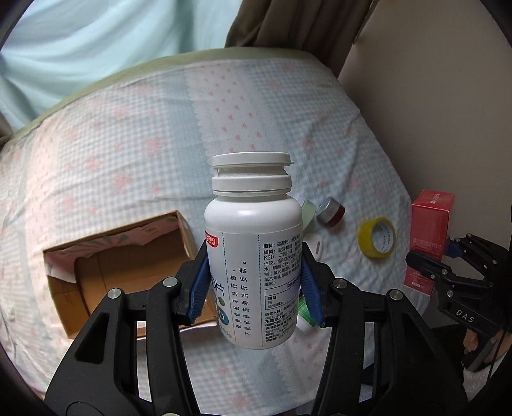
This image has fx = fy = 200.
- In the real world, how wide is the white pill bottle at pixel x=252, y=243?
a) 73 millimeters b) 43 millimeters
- b
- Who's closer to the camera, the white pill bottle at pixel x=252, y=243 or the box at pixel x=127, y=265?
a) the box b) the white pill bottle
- b
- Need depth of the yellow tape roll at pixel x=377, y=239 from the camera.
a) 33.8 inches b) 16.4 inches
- b
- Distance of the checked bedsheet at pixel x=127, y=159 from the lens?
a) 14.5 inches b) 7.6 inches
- a
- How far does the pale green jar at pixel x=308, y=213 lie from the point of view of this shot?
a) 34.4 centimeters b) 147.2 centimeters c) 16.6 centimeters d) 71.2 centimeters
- a
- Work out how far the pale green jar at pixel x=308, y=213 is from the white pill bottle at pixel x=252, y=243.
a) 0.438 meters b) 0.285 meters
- b
